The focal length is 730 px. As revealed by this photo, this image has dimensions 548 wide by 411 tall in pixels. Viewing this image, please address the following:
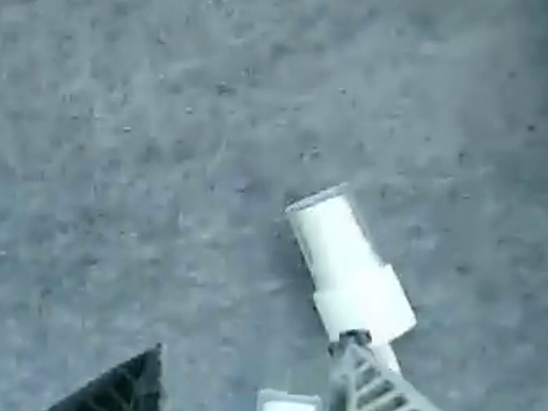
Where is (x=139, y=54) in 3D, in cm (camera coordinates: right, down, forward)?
(-4.0, -4.5, 22.0)

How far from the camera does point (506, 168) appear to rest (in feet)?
0.70

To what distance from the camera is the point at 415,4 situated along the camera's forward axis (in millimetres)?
221

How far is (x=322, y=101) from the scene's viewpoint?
217 mm

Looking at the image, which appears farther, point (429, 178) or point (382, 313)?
point (429, 178)

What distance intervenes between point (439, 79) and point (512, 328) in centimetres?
7.2

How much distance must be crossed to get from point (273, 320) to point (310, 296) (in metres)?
0.01

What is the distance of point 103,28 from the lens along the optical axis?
22.2 cm

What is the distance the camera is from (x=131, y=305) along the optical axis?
20.9 cm

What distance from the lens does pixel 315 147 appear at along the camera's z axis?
0.705ft

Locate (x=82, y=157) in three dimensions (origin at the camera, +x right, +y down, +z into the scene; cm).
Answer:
(-5.7, -1.5, 21.6)

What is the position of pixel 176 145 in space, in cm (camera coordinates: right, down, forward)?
(-2.8, -1.8, 21.6)

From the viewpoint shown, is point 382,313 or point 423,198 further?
point 423,198

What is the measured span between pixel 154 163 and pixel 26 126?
0.04 meters

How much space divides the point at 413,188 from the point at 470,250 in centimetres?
2.3

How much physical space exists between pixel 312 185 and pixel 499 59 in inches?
2.42

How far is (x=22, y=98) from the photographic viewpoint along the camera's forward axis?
0.22 metres

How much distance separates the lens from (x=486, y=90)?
0.22m

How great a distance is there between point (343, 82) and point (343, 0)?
0.078ft

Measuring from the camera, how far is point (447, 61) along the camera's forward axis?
218 millimetres

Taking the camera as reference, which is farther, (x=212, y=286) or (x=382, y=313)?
(x=212, y=286)
